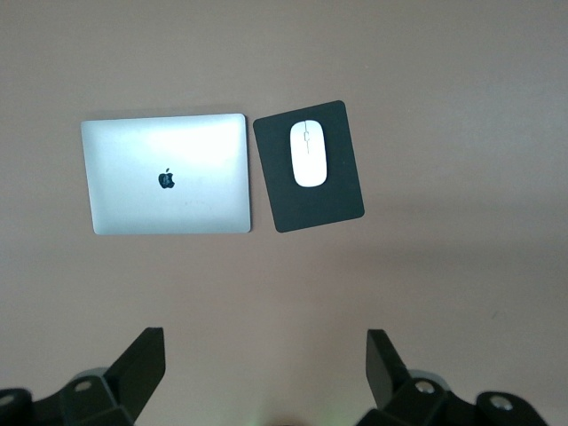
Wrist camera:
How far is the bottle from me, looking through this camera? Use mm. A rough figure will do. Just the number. not in the image
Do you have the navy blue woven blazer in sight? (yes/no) no
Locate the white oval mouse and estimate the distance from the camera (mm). x=309, y=153, 583 mm
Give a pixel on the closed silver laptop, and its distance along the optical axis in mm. x=167, y=175, 622 mm
